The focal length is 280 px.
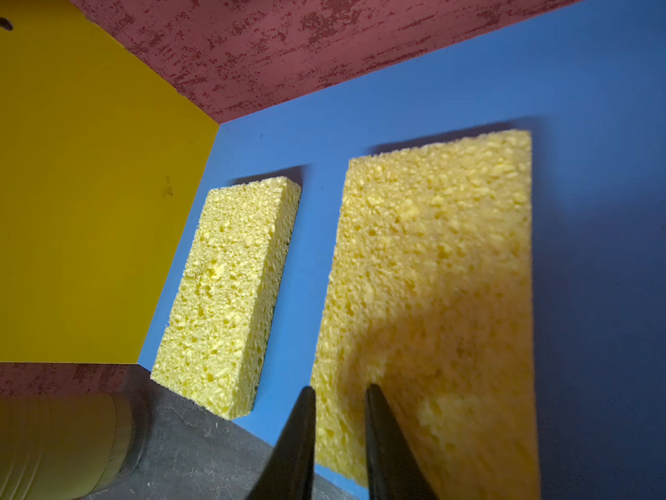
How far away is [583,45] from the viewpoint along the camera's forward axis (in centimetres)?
11.0

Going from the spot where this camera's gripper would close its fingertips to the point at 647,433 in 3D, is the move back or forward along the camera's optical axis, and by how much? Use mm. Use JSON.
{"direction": "back", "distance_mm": 21}

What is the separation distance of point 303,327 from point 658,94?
0.160m

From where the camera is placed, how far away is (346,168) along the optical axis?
16.0 cm

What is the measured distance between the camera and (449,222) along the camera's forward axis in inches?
4.00

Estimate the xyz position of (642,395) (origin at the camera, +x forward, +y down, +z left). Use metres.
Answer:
(0.077, 0.037, -0.085)

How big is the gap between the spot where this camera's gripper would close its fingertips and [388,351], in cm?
2.5

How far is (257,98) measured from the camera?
43.2cm

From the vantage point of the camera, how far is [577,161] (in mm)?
100

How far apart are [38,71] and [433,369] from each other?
10.09 inches

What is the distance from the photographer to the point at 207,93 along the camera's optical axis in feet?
1.458

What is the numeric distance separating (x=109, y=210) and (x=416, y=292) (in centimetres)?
21.3

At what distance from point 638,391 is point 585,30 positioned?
5.00 inches

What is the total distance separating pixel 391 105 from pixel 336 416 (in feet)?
0.477

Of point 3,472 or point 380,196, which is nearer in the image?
point 380,196

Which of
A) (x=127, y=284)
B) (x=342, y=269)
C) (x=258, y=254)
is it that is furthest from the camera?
(x=127, y=284)

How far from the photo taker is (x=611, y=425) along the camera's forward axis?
0.078 metres

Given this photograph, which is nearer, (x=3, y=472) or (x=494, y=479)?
(x=494, y=479)

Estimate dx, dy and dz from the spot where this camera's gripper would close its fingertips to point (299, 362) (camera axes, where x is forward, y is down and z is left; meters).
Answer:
(0.043, 0.003, 0.016)

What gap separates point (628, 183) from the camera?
3.58 inches

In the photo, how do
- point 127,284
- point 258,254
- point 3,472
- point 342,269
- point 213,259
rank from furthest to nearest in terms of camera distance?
1. point 3,472
2. point 127,284
3. point 213,259
4. point 258,254
5. point 342,269

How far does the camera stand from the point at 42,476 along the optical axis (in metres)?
0.309

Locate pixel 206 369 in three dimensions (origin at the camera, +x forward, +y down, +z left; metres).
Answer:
(0.151, 0.059, 0.067)

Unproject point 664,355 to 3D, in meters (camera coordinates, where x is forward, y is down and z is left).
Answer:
(0.077, 0.027, -0.091)

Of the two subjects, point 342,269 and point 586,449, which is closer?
point 586,449

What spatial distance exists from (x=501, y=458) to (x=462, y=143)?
0.098m

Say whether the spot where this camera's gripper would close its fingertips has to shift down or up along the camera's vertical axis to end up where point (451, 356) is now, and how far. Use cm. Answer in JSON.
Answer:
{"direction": "up", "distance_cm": 1.7}
